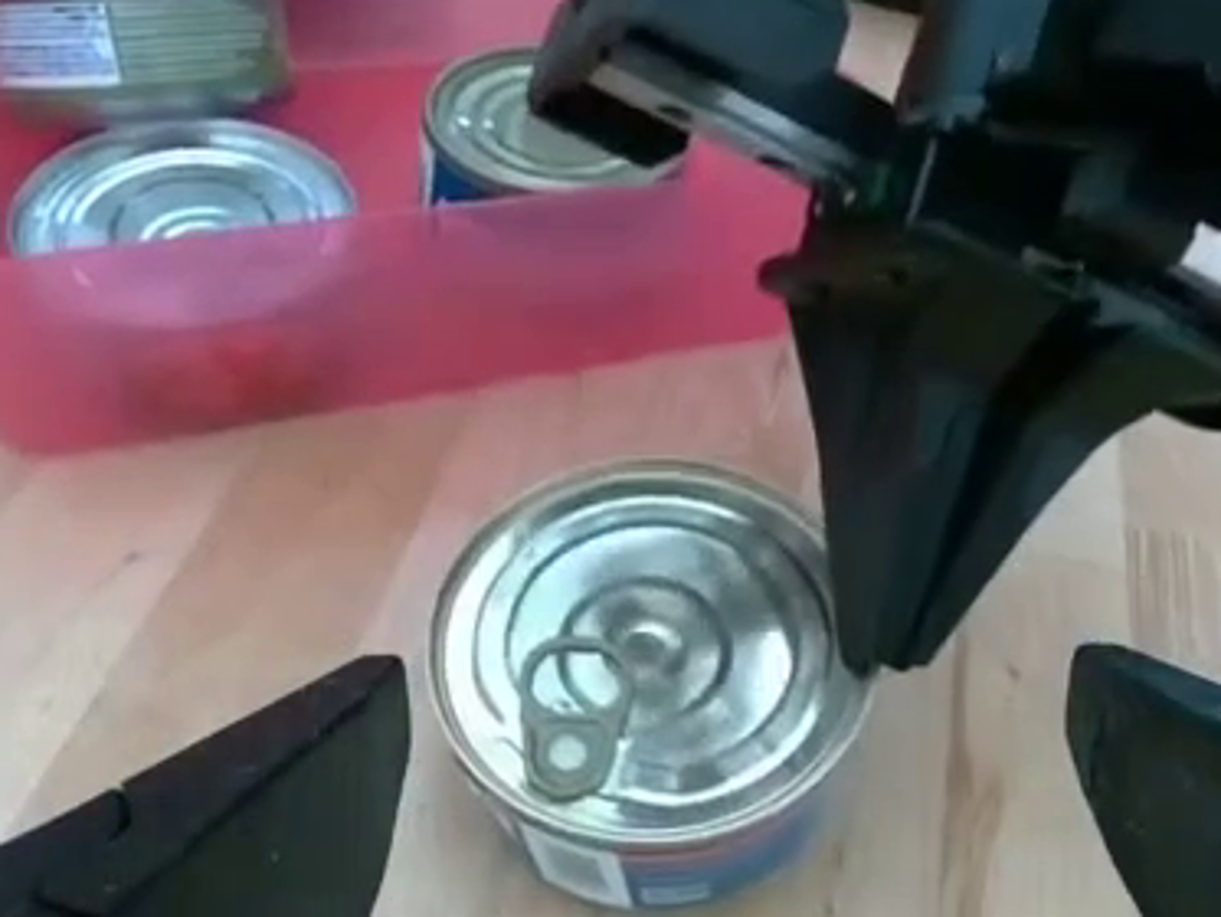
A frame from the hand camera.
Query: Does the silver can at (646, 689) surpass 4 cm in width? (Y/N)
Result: Y.
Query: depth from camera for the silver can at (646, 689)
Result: Approx. 19.8 cm.
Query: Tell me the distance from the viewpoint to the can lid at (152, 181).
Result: Approx. 28.1 cm.
